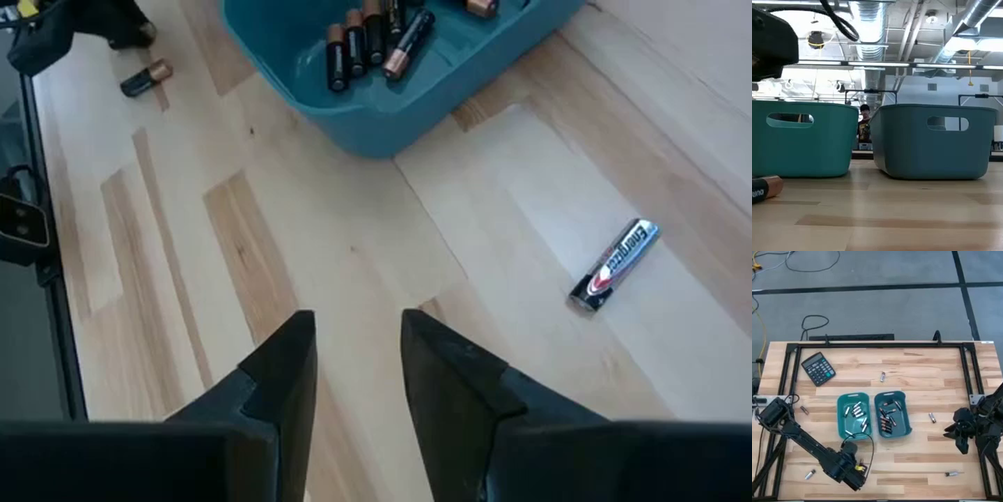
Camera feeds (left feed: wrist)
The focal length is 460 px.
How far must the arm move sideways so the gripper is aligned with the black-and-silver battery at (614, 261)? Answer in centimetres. I'd say 13.2 cm to the right.
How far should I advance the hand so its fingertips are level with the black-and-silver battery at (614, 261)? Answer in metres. About 0.102 m along the axis.
